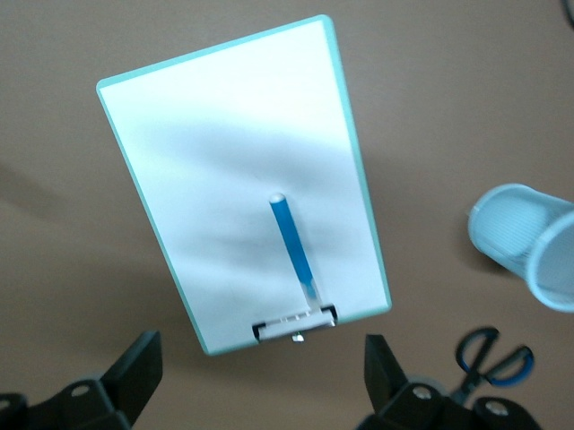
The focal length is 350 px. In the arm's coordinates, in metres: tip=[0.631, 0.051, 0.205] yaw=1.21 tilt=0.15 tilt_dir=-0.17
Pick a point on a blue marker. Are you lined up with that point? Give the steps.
Blue marker: at (278, 201)
Going straight down, the gripper lands at: (270, 223)
Gap right in the image ≈ 0.008 m
Gap up in the image ≈ 0.027 m
Image right, in the arm's axes = (cos(yaw), sin(yaw)) = (cos(1.21), sin(1.21)) = (0.353, 0.936)
Image up, in the arm's axes = (-sin(yaw), cos(yaw)) = (-0.936, 0.353)
Move = gap right × image right + gap up × image up = 0.008 × (0.353, 0.936) + 0.027 × (-0.936, 0.353) = (-0.022, 0.017) m
Target = tip + move = (0.631, 0.051) + (-0.022, 0.017) = (0.609, 0.068) m
Distance to move = √((-0.022)² + 0.017²) = 0.028 m
Lined up (within 0.02 m)? 0.028 ≥ 0.02, so no
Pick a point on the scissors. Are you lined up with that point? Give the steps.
Scissors: at (523, 354)
Going straight down, the gripper lands at: (270, 223)
Gap right in the image ≈ 0.300 m
Gap up in the image ≈ -0.172 m
Image right, in the arm's axes = (cos(yaw), sin(yaw)) = (cos(1.21), sin(1.21)) = (0.353, 0.936)
Image up, in the arm's axes = (-sin(yaw), cos(yaw)) = (-0.936, 0.353)
Move = gap right × image right + gap up × image up = 0.300 × (0.353, 0.936) + (-0.172) × (-0.936, 0.353) = (0.267, 0.220) m
Target = tip + move = (0.631, 0.051) + (0.267, 0.220) = (0.898, 0.271) m
Distance to move = √(0.267² + 0.220²) = 0.346 m
Lined up (within 0.02 m)? 0.346 ≥ 0.02, so no
